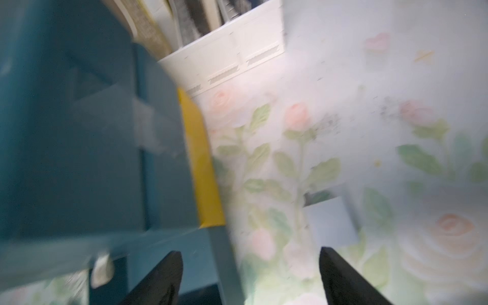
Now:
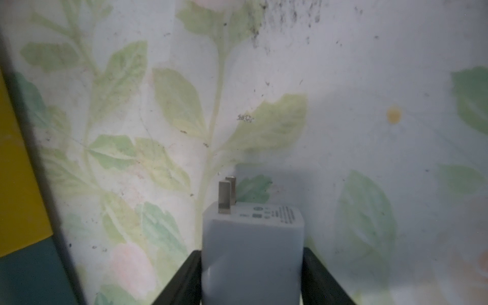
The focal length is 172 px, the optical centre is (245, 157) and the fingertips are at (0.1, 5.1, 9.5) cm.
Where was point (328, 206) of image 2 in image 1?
[358, 202]
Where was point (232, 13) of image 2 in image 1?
[304, 131]
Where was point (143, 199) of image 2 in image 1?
[268, 206]
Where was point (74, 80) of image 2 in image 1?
[238, 158]
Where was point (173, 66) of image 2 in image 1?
[281, 150]
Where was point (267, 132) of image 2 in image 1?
[324, 173]
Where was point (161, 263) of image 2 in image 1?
[278, 238]
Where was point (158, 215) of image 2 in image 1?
[276, 213]
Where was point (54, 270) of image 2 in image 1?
[227, 241]
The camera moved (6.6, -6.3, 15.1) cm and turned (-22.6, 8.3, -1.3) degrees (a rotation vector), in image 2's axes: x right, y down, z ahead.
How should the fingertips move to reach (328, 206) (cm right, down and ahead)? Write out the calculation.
Same point in image 1: (358, 202)
Lens distortion: small
Corrected for the turn = (358, 202) rotated by (22.6, -8.3, 1.3) degrees = (323, 134)
Parallax in y = 134 − 206 = -72 px
Pixels from centre = 134 − 157 = -23 px
Depth = (focal length × move down − pixels from centre × move ahead) ÷ parallax = (172 × (-6.3) − (-23) × 15.1) ÷ (-72) = (-1083.6 − (-347.3)) ÷ (-72) = -736.3 ÷ (-72) = 10.2 cm
Right of the camera ≈ 5.0 cm
Down from the camera ≈ 2.7 cm
Offset = (right, down, depth) − fingertips = (5.0, 2.7, 10.2) − (0.1, 5.1, 9.5) = (4.9, -2.4, 0.7) cm
Between the fingers? no
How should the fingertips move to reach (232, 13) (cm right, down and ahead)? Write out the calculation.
Same point in image 1: (304, 131)
Lens distortion: small
Corrected for the turn = (304, 131) rotated by (22.6, -8.3, 1.3) degrees = (285, 57)
Parallax in x = 285 − 232 = 53 px
Pixels from centre = 285 − 245 = 40 px
Depth = (focal length × move right − pixels from centre × move ahead) ÷ parallax = (172 × 6.6 − 40 × 15.1) ÷ 53 = (1135.2 − 604) ÷ 53 = 531.2 ÷ 53 = 10.0 cm
Right of the camera ≈ -0.8 cm
Down from the camera ≈ -7.8 cm
Offset = (right, down, depth) − fingertips = (-0.8, -7.8, 10.0) − (0.1, 5.1, 9.5) = (-0.9, -12.9, 0.5) cm
Between the fingers? no
